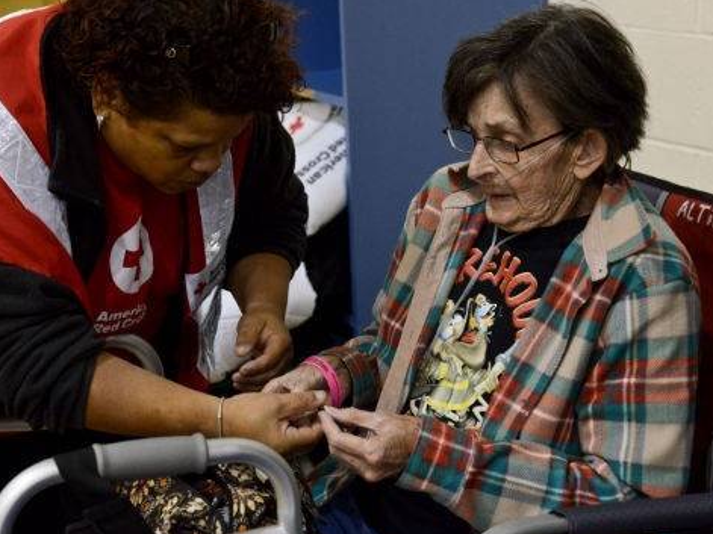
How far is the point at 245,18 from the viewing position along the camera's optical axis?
149cm

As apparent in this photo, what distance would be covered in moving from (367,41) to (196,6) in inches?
57.8

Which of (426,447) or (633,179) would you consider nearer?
(426,447)

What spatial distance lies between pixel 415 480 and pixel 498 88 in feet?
1.66

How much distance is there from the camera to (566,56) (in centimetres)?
159

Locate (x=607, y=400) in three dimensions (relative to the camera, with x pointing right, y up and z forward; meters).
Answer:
(0.30, -0.16, 1.53)

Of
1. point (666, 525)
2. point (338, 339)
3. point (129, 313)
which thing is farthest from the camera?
point (338, 339)

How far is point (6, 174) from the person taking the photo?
4.79 feet

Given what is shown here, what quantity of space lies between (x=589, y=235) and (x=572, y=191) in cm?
9

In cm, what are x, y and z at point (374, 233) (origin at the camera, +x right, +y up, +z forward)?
(4, 8, 302)

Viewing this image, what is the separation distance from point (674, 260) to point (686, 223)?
8.6 inches

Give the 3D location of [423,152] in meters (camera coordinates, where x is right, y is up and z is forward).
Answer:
(0.15, 0.26, 2.88)

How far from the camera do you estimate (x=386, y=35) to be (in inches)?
113

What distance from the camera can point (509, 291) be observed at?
168 centimetres

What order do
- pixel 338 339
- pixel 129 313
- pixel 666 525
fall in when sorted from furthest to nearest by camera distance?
pixel 338 339
pixel 129 313
pixel 666 525

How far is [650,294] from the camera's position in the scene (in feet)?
4.97

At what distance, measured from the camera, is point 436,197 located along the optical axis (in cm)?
183

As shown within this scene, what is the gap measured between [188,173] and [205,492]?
0.40 m

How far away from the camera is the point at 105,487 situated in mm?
1246

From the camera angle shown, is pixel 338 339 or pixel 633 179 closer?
pixel 633 179

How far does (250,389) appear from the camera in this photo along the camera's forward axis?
1.86 m

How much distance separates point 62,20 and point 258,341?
0.54m
